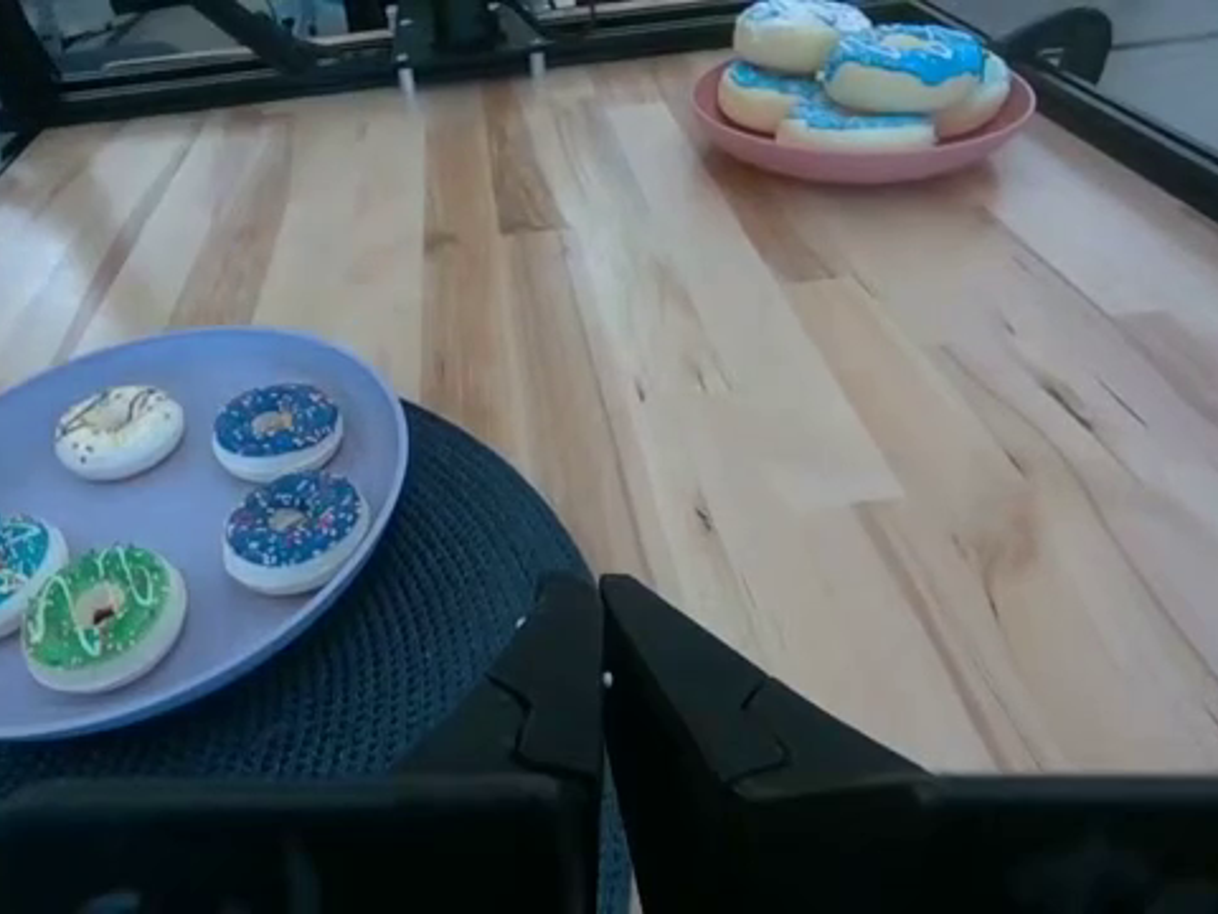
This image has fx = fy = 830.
Q1. If I poke the green donut at (105, 610) on its right side, will it slide toward the centre of the photo?
A1. no

Q2. If the robot kept only the right half of the image, would the part of the pink plate at (823, 166) still be visible?
A2. yes

